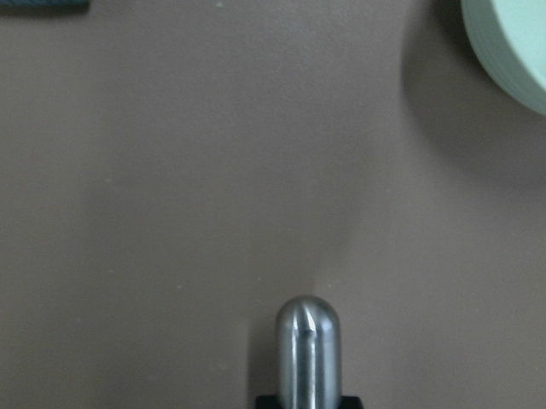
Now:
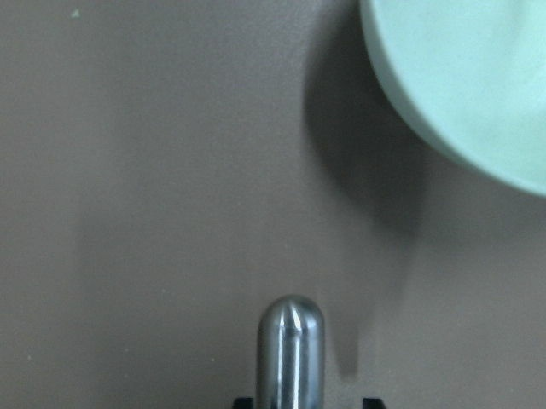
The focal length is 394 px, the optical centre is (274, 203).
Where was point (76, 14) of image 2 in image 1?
[219, 4]
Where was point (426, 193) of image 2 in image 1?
[502, 146]
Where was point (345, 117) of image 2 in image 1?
[437, 84]
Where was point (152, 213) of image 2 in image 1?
[283, 165]
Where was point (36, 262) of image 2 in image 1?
[189, 208]
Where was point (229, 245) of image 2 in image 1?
[345, 191]
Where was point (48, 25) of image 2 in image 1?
[199, 13]
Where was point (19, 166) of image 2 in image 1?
[175, 128]
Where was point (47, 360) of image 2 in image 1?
[197, 289]
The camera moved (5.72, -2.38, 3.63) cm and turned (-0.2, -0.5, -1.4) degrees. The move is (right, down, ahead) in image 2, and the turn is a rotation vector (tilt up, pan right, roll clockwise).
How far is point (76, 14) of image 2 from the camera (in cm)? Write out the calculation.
Same point in image 1: (219, 4)
Lens distortion: small
With the camera's turn undone = (219, 4) rotated by (0.2, 0.5, 1.4) degrees = (227, 1)
Disparity in x = 227 - 76 = 151 px
Pixels from centre = 227 - 274 = -47 px
Depth = (focal length * move right - pixels from centre * move ahead) / disparity = (394 * 5.72 - (-47) * 3.63) / 151 = (2253.68 - (-170.61)) / 151 = 2424.29 / 151 = 16.1 cm
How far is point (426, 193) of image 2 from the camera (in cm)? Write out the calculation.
Same point in image 1: (502, 146)
Lens distortion: small
With the camera's turn undone = (502, 146) rotated by (0.2, 0.5, 1.4) degrees = (508, 150)
Disparity in x = 508 - 426 = 82 px
Pixels from centre = 508 - 274 = 234 px
Depth = (focal length * move right - pixels from centre * move ahead) / disparity = (394 * 5.72 - 234 * 3.63) / 82 = (2253.68 - 849.42) / 82 = 1404.26 / 82 = 17.1 cm
